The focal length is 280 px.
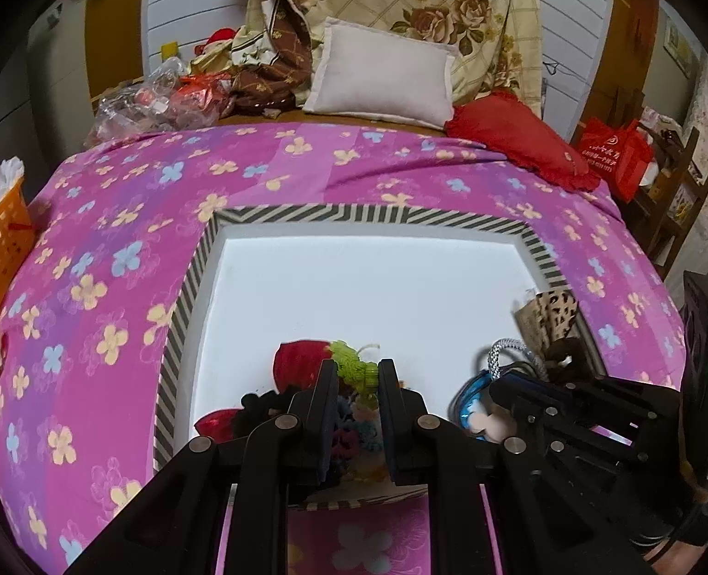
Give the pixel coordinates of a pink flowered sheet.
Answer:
(106, 262)

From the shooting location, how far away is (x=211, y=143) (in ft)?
1.367

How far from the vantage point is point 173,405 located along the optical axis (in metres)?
0.135

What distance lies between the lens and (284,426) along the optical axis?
7.5cm

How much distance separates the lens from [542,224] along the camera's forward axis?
0.352 metres

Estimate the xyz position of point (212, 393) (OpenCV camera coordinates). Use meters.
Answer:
(-0.096, 0.070, 0.164)

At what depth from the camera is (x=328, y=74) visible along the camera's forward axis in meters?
0.607

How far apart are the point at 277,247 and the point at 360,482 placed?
0.203 metres

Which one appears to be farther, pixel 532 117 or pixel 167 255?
pixel 532 117

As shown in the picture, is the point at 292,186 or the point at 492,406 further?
the point at 292,186

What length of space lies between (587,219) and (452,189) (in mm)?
324

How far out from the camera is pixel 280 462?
64mm

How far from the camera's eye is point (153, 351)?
177 millimetres

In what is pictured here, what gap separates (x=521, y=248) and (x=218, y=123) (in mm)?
737

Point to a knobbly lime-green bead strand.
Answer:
(354,366)

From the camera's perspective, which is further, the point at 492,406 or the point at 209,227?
the point at 209,227

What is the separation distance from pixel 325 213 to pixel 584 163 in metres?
0.701

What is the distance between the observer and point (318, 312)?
0.214 metres

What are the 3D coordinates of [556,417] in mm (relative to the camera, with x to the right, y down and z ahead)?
(106, 67, 108)

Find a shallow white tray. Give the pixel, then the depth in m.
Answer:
[359, 280], 0.238 m
